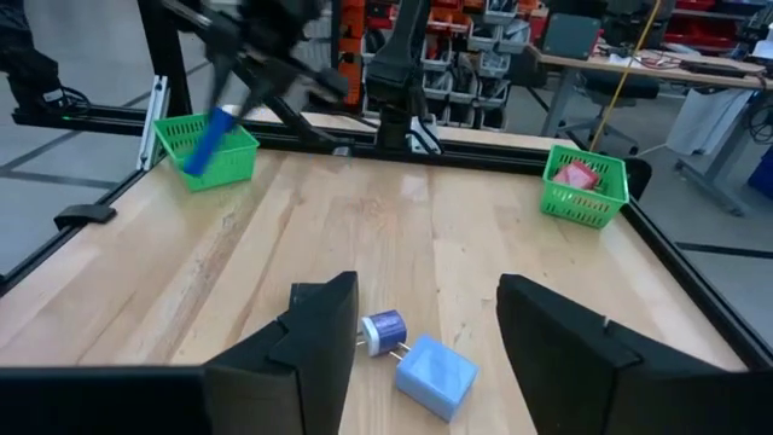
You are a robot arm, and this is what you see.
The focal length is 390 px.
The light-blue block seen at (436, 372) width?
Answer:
~5.6 cm.
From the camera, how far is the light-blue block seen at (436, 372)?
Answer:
~31.2 cm.
